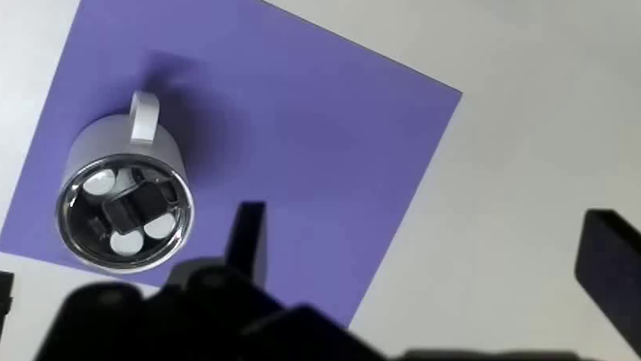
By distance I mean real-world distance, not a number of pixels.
Pixel (395, 32) and pixel (108, 178) sit about 0.26 meters from each other.
Measured from the camera, pixel (108, 178) is 0.37 meters away.
Between pixel (381, 140) and pixel (627, 136), the object deeper in the scene is pixel (627, 136).
Of pixel (119, 209) and pixel (356, 110), the one sitting further away is pixel (356, 110).
Looking through the camera, pixel (395, 32) is about 0.49 meters away.
The distance from the camera to pixel (49, 101) is 0.43 meters.
Pixel (381, 140) and pixel (49, 101) sit about 0.28 meters from each other.
